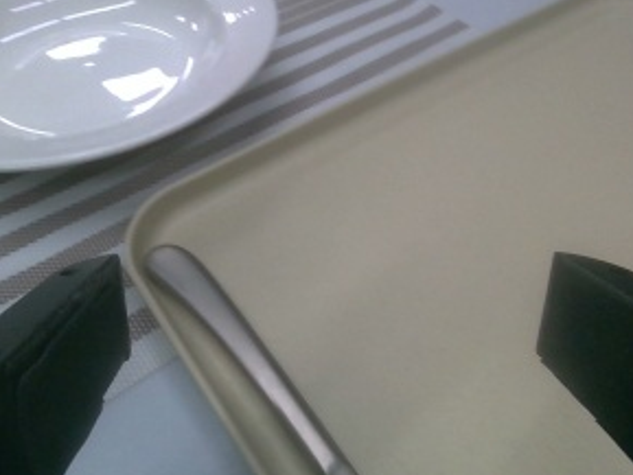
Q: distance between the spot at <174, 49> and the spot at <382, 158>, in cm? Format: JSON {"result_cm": 13.9}
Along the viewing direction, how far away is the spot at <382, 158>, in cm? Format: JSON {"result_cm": 23.3}
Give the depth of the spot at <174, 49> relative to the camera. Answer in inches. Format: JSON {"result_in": 10.6}
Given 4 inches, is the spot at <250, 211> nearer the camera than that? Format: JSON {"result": false}
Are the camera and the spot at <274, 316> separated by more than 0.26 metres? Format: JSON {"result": false}
